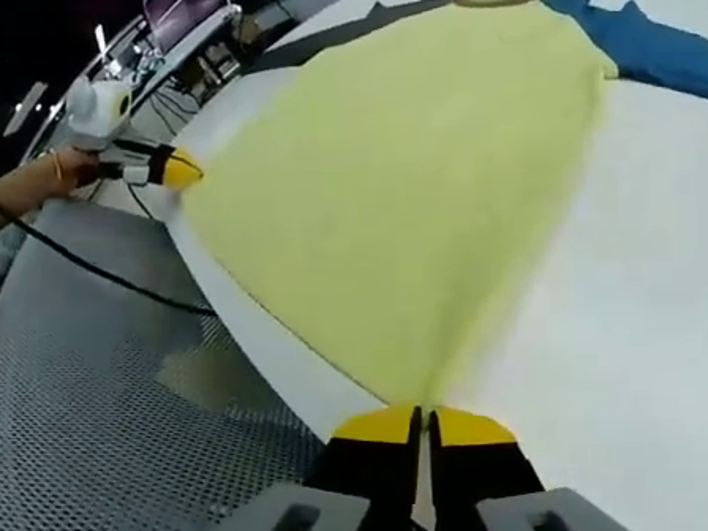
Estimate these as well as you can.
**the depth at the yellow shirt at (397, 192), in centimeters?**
18.6 centimeters or so.

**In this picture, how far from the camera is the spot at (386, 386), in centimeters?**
Around 13.7 centimeters.

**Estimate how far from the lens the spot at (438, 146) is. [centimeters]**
About 18.9 centimeters.

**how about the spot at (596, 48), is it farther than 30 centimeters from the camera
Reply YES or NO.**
NO

